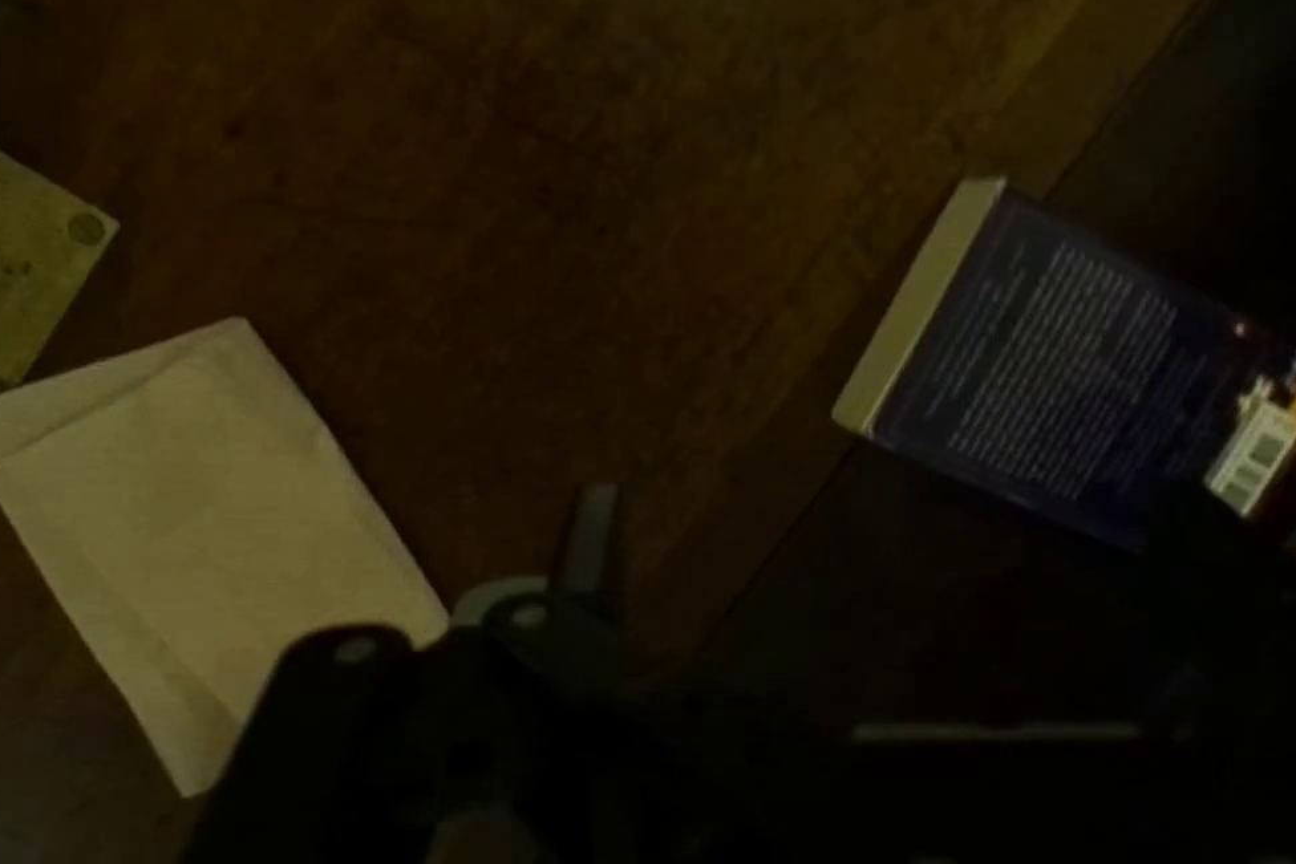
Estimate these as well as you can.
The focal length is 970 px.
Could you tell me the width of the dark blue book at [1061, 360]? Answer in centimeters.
~10.0 centimeters

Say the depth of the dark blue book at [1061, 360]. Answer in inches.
~14.1 inches

